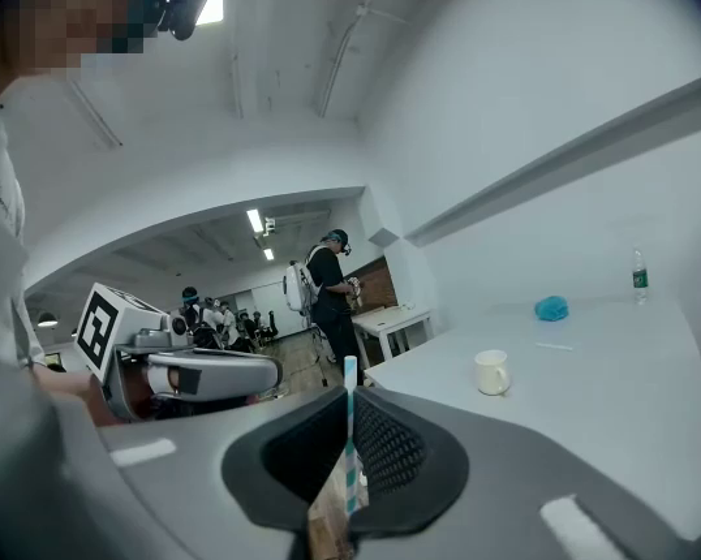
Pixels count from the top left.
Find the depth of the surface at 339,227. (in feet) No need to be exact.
~12ft.
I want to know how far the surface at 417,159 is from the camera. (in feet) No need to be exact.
~5ft.
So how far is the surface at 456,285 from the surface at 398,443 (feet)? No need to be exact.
~6ft.
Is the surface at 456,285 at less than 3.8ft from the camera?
No.
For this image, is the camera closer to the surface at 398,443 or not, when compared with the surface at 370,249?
Yes.
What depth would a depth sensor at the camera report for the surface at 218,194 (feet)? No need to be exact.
~5ft.
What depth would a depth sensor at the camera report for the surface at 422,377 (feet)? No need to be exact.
~2ft.
